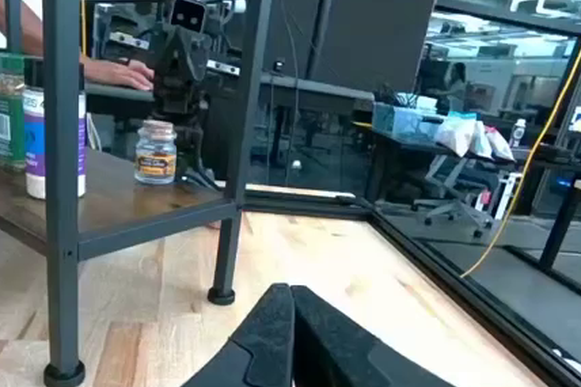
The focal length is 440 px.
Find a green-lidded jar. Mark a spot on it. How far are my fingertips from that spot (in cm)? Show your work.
Where the fingertips would meet: pixel (293, 303), depth ≈ 10.9 cm
Green-lidded jar: pixel (7, 63), depth ≈ 42.6 cm
Ahead = object depth - fingertip depth = 42.6 - 10.9 = 31.7 cm
Right of the fingertips ≈ -24.7 cm
Down from the fingertips ≈ -17.9 cm
Distance = √(ahead² + right² + down²) = √(31.7² + (-24.7)² + (-17.9)²) = 44.0 cm
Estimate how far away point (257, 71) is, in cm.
40.0
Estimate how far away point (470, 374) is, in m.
0.411
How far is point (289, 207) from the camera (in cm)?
80.0
